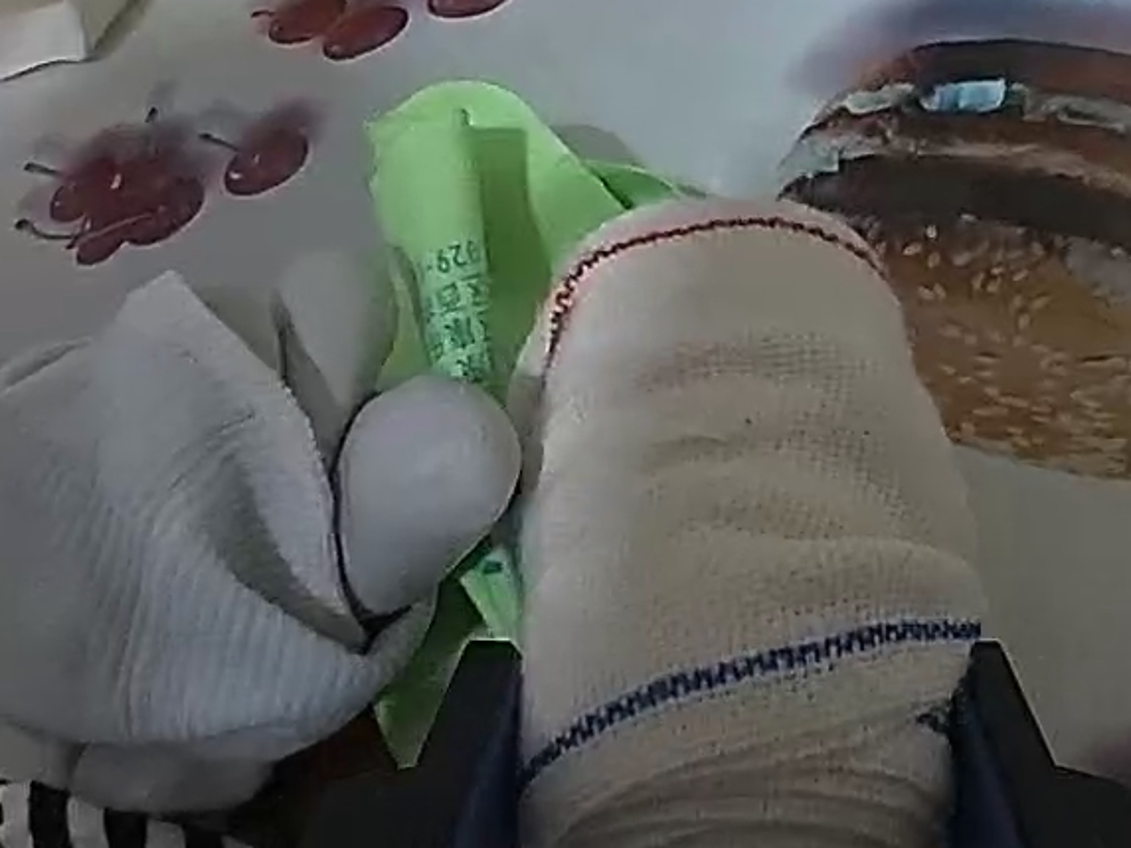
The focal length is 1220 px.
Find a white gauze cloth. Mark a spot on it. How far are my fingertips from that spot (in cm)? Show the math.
Where the fingertips would meet: pixel (729, 709), depth ~ 12.9 cm
White gauze cloth: pixel (744, 542), depth ~ 10.7 cm
Ahead = object depth - fingertip depth = 10.7 - 12.9 = -2.2 cm
Right of the fingertips ~ 0.1 cm
Down from the fingertips ~ -2.2 cm
Total distance = sqrt(ahead**2 + right**2 + down**2) = sqrt((-2.2)**2 + 0.1**2 + (-2.2)**2) = 3.1 cm
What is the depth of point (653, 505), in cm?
10.9
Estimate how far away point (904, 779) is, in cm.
10.1
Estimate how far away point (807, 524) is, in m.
0.108
